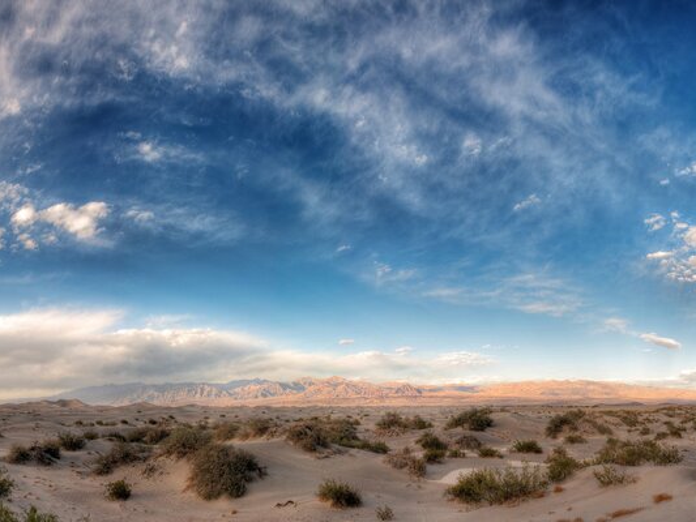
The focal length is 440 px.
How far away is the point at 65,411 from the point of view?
50.9m

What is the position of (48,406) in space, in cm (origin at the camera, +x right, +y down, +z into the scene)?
(-4207, 2051, 6238)

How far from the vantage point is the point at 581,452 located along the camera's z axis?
23.9 metres

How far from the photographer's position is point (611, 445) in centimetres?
2130

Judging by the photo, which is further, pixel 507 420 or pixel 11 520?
pixel 507 420

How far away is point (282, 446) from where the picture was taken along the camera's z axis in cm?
2033

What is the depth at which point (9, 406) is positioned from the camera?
56065 millimetres

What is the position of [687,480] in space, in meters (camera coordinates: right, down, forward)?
(7.42, 4.81, 9.67)

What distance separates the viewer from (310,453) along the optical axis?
20125 mm

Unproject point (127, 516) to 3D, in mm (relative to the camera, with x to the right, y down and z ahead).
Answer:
(-6309, 7306, 12672)

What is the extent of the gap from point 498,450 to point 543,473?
1150 centimetres

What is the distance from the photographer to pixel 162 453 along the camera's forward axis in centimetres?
1751

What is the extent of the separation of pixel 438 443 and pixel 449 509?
40.8ft

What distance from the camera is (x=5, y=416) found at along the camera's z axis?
37.4 m

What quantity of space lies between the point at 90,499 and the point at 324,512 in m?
7.30

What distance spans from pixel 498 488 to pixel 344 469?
795cm

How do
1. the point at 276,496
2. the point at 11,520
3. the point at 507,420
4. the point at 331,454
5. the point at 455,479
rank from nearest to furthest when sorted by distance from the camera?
1. the point at 11,520
2. the point at 276,496
3. the point at 455,479
4. the point at 331,454
5. the point at 507,420

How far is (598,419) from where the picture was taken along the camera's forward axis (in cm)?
3537

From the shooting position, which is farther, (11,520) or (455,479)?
(455,479)

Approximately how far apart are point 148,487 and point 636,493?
14.7 metres

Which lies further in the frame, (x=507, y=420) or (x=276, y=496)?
(x=507, y=420)

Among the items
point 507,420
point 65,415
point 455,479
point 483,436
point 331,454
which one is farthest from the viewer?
point 65,415

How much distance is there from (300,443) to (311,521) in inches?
345
